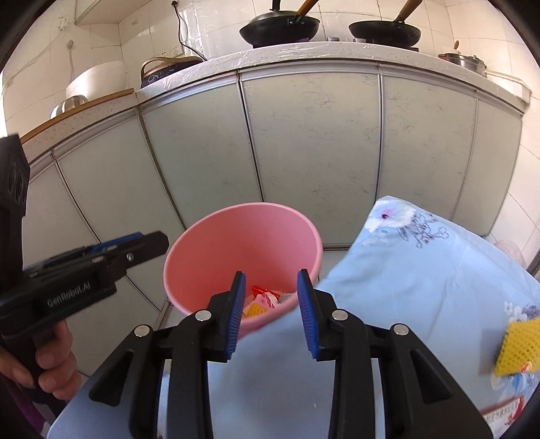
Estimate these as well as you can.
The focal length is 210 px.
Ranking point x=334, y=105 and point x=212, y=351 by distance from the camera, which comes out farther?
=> point x=334, y=105
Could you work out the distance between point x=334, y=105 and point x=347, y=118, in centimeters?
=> 5.4 cm
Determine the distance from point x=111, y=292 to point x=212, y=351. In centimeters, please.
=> 6.2 cm
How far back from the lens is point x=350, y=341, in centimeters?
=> 6.1 cm
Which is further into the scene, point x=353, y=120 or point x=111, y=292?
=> point x=353, y=120
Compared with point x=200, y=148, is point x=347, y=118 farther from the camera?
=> no
